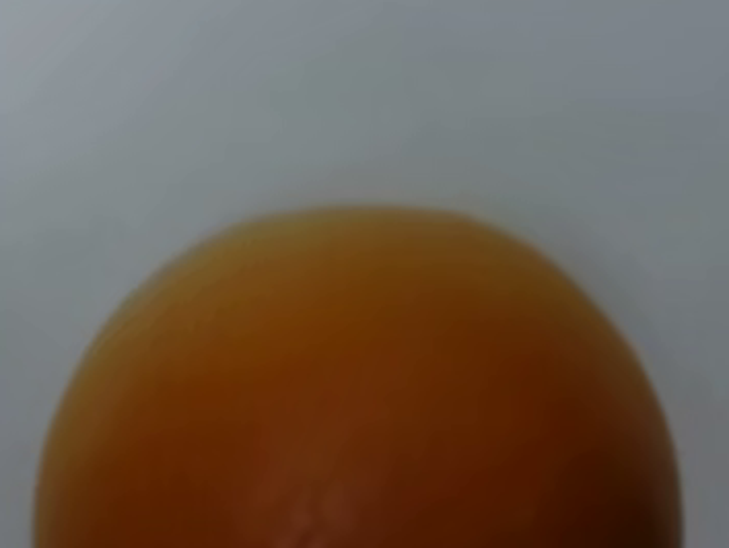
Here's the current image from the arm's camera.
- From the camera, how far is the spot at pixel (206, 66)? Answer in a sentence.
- That's 15.0 centimeters.
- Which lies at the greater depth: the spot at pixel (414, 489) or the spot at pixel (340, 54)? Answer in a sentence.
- The farther one is the spot at pixel (340, 54).
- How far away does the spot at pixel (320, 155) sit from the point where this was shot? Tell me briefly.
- Depth: 15.4 centimeters.
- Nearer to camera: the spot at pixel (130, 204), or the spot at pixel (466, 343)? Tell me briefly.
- The spot at pixel (466, 343), it seems.
